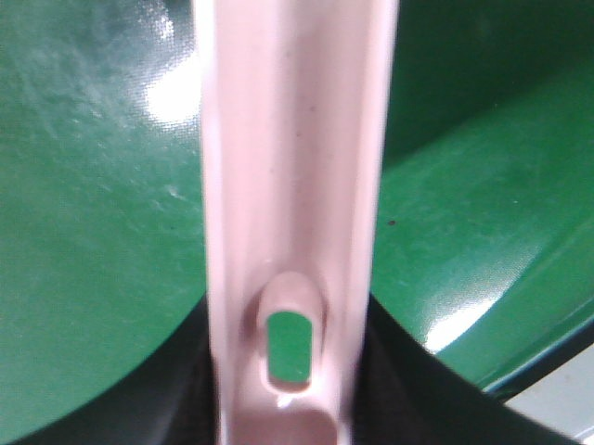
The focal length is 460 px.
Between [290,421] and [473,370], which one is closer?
[290,421]

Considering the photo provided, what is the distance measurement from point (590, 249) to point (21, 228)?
0.226 m

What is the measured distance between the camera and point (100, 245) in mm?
193

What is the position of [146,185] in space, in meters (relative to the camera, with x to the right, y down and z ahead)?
(-0.053, -0.007, 0.173)

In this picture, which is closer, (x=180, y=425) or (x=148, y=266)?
(x=180, y=425)

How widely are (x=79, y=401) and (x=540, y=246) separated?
0.260m

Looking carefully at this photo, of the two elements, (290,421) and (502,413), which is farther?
(290,421)

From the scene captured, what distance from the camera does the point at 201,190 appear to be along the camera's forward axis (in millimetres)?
173

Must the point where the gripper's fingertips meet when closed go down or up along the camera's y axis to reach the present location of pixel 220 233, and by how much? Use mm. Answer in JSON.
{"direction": "up", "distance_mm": 23}

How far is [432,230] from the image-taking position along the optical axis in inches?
6.93

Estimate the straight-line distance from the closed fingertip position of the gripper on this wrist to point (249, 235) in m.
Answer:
0.026

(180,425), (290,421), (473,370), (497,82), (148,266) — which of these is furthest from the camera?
(473,370)

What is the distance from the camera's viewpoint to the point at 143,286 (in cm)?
20.7

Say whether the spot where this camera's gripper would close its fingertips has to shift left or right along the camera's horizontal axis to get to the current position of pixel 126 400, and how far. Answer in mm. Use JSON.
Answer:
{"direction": "left", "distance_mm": 24}

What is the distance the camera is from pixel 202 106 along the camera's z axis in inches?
4.83

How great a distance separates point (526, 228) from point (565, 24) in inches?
2.91

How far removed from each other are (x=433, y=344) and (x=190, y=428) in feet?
0.593

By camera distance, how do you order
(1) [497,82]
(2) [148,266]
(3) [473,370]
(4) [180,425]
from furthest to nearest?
(3) [473,370]
(2) [148,266]
(1) [497,82]
(4) [180,425]

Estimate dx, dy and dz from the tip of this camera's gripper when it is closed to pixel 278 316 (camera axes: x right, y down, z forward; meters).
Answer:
(-0.004, 0.019, 0.080)

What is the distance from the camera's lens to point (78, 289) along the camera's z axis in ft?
0.691

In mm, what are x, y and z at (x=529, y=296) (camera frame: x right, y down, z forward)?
(101, 39, 193)

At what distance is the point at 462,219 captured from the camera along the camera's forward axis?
172mm

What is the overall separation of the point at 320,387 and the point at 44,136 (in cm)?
14.0

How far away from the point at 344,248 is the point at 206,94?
0.171 ft

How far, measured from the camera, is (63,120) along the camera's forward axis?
0.160m

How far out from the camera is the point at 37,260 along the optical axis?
201 millimetres

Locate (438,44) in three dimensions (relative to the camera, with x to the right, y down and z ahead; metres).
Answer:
(0.045, -0.047, 0.135)
